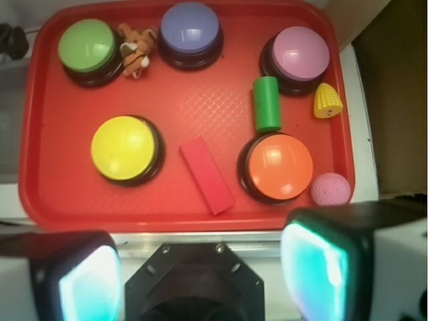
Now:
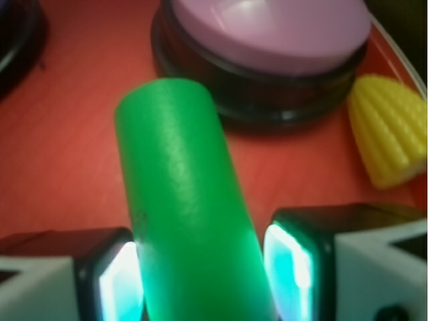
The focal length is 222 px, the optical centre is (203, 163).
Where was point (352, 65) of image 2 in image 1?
[316, 80]
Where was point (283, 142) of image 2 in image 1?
[293, 97]
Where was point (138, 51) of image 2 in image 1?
[254, 57]
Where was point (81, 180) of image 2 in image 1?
[235, 95]
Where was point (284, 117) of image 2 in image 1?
[294, 90]
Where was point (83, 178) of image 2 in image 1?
[235, 95]
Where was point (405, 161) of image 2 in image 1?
[321, 107]
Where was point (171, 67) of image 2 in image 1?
[267, 69]
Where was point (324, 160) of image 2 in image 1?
[304, 106]
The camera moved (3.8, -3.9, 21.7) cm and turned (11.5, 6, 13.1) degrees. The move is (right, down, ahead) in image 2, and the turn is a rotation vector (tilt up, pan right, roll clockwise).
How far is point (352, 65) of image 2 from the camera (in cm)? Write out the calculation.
Same point in image 1: (316, 80)
Lens distortion: too large to triangulate
Estimated depth ≈ 6.8 cm
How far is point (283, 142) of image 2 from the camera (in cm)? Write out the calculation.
Same point in image 1: (293, 97)
Lens distortion: small
Corrected for the turn = (293, 97) rotated by (-11.5, -6, -13.1) degrees = (253, 130)
Parallax in x = 253 - 283 = -30 px
Pixels from centre = 253 - 203 = 50 px
Depth = (focal length × move right - pixels from centre × move ahead) / parallax = (222 × 3.8 - 50 × 21.7) / (-30) = (843.6 - 1085) / (-30) = -241.4 / (-30) = 8.0 cm
